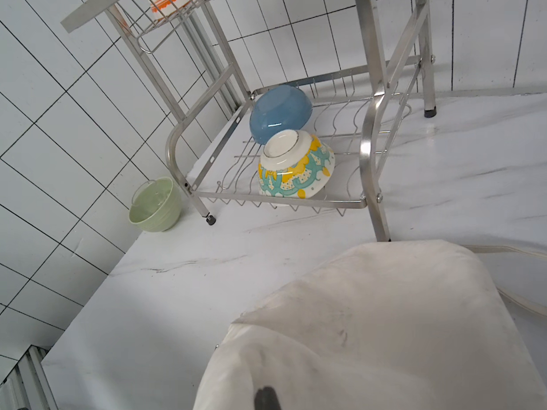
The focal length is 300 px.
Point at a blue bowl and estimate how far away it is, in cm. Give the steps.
Pixel: (282, 111)
Endpoints: (249, 124), (309, 99)
Span in the image = sqrt((309 - 249)^2 + (124 - 99)^2) = 65 px
Physical span: about 10.5 cm
Depth = focal length * physical span / span in the image = 300 * 10.5 / 65 = 48.5 cm
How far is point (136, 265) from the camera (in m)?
0.608
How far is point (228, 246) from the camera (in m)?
0.509
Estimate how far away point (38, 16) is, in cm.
51.0
